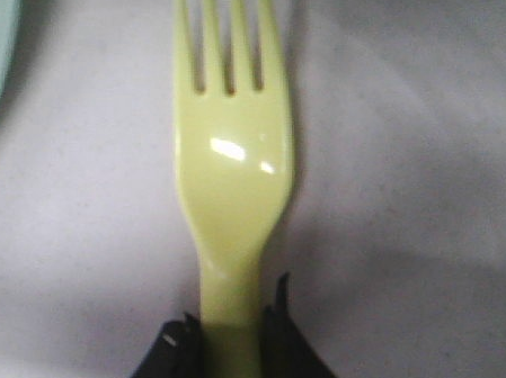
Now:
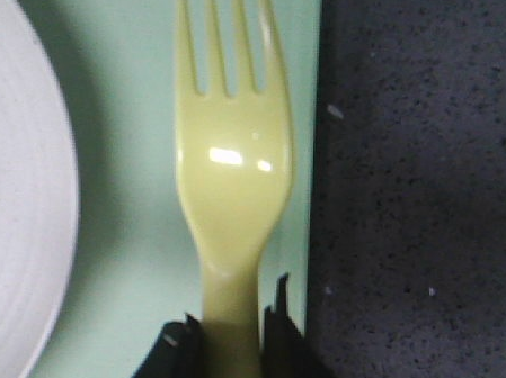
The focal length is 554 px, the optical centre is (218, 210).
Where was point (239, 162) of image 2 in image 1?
moved
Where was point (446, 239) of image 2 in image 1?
out of view
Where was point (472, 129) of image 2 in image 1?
out of view
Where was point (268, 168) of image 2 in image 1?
moved
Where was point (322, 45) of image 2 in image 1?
out of view
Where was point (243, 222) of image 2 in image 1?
moved
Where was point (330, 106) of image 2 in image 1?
out of view
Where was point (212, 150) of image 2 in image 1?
moved
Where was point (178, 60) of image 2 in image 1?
moved
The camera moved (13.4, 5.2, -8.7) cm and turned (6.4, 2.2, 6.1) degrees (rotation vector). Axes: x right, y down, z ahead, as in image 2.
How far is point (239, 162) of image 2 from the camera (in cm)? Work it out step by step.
In image 1: it moved, so can't triangulate
Estimated depth ≈ 11.5 cm
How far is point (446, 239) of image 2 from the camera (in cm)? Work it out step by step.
In image 1: out of view, so can't triangulate
Estimated depth ≈ 21.5 cm
